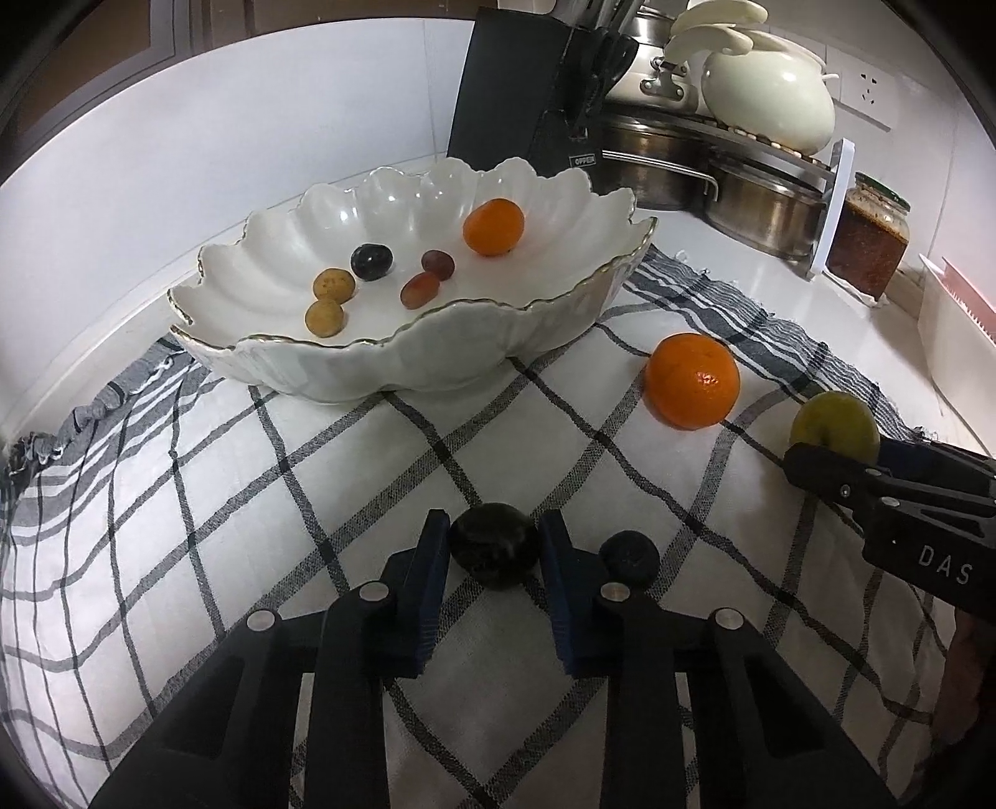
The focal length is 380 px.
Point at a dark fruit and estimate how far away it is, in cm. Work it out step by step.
Position in the image: (492, 540)
Edges: (459, 517), (530, 569)
Apparent size = √((530 − 459)² + (569 − 517)²) = 88 px
Physical size ≈ 2.8 cm
Depth = focal length × physical size / apparent size = 380 × 2.8 / 88 = 12.1 cm
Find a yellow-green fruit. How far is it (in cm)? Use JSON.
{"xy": [817, 422], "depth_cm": 12.0}
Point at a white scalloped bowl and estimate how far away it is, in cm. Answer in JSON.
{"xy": [295, 243], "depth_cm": 25.1}
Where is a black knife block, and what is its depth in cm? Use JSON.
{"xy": [523, 113], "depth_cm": 24.2}
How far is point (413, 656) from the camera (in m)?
0.062
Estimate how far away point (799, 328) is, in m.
0.204
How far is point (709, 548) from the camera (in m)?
0.124
